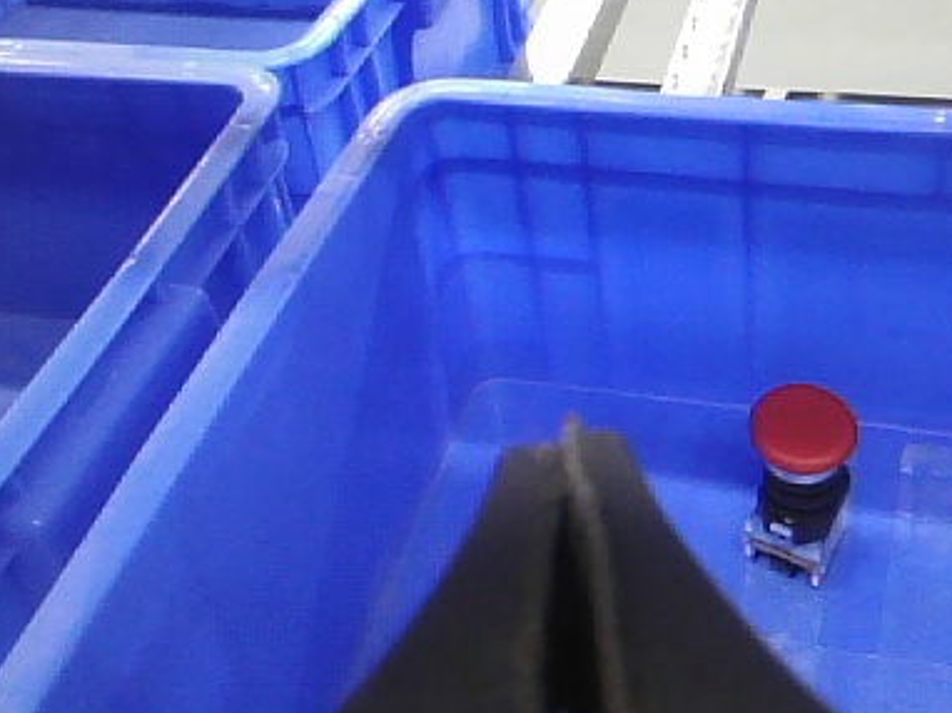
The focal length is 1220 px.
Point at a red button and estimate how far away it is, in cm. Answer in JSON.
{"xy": [806, 425], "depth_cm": 44.4}
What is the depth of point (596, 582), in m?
0.088
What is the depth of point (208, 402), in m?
0.365
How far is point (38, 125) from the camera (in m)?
0.555
